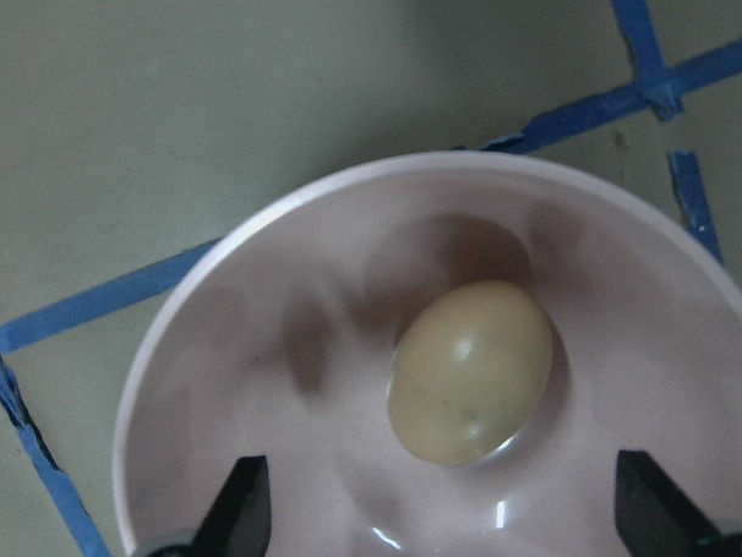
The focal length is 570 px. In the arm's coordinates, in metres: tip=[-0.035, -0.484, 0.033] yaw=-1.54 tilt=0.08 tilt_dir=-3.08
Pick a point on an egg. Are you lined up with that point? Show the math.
Egg: pixel (473, 358)
Spot straight below the gripper: (437, 465)
Offset right in the image ≈ 0.009 m
Offset up in the image ≈ 0.034 m
Image right, in the arm's axes = (cos(yaw), sin(yaw)) = (cos(-1.54), sin(-1.54)) = (0.031, -1.000)
Image up, in the arm's axes = (-sin(yaw), cos(yaw)) = (1.000, 0.031)
Move = offset right × image right + offset up × image up = 0.009 × (0.031, -1.000) + 0.034 × (1.000, 0.031) = (0.034, -0.008) m
New position = tip + move = (-0.035, -0.484) + (0.034, -0.008) = (-0.001, -0.492) m
Distance to move = √(0.034² + (-0.008)²) = 0.035 m
Lined up (within 0.02 m)? 0.035 ≥ 0.02, so no
